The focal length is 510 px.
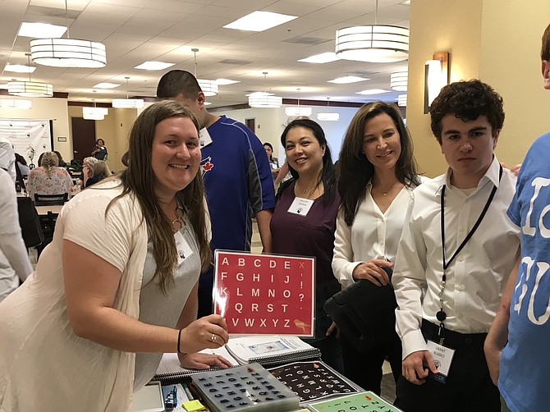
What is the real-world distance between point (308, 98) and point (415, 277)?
715 inches

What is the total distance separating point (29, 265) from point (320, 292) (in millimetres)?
1496

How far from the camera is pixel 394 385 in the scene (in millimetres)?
3484

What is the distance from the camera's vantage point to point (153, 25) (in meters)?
7.80

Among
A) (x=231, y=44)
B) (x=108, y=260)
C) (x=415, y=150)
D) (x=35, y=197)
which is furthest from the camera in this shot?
(x=231, y=44)

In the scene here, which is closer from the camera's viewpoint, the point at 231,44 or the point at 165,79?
the point at 165,79

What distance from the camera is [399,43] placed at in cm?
527

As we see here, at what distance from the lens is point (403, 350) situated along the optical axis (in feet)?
5.59

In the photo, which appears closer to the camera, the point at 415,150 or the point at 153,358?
the point at 153,358

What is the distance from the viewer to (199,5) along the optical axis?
671 cm

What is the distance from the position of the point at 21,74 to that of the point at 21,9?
7111 mm

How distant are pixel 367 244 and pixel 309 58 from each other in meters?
9.08

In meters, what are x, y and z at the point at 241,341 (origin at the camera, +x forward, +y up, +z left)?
(1.98, -0.53, 0.13)

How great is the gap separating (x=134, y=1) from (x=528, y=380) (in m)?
6.68

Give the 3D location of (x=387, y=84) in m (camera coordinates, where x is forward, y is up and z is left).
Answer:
(14.74, 3.54, -3.28)

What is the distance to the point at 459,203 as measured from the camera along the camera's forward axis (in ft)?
5.52

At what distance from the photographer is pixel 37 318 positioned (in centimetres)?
140

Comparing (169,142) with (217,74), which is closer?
(169,142)

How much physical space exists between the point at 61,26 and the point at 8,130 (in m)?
10.1

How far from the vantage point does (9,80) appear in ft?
47.4

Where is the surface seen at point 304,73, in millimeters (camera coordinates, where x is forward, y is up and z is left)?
(12750, 3334, -733)

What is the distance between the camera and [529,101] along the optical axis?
3.93 meters

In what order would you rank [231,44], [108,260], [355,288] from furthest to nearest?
[231,44]
[355,288]
[108,260]
